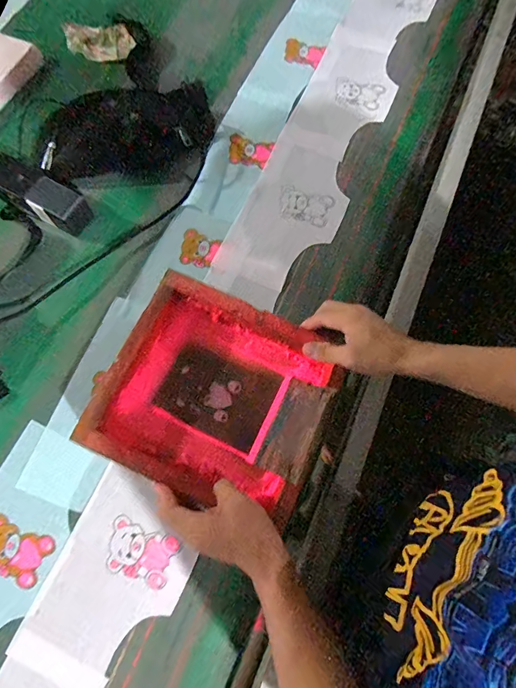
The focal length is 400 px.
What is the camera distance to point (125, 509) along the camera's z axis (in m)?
0.50

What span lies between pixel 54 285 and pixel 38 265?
49 mm

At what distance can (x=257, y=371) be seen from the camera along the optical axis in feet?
1.73

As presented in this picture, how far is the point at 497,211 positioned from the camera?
2.511 ft

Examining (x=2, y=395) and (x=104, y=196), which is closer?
(x=2, y=395)

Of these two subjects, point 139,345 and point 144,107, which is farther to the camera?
point 144,107

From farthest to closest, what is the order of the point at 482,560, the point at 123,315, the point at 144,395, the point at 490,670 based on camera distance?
the point at 123,315
the point at 144,395
the point at 482,560
the point at 490,670

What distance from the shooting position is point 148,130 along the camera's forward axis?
25.66 inches

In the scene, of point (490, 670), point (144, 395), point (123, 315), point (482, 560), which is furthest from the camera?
point (123, 315)

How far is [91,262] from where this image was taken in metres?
0.61

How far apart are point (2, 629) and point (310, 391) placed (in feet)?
1.49

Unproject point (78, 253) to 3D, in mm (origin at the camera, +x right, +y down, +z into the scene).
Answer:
(-275, -138, 607)

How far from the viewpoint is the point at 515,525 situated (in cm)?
30.6

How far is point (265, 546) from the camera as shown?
15.85 inches

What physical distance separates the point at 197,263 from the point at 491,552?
1.615ft

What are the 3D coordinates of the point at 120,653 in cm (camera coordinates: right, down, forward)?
(-15.9, 35.7, 45.9)

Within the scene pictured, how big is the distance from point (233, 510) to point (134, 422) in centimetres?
15.9

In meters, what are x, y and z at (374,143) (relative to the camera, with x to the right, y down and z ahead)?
(0.200, -0.344, 0.681)

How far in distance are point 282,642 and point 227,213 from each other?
0.55 metres

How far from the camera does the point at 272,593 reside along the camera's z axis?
0.38 m

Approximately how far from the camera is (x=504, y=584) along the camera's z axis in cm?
28.1

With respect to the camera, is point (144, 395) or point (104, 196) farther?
point (104, 196)

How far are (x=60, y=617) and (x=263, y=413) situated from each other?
338 mm
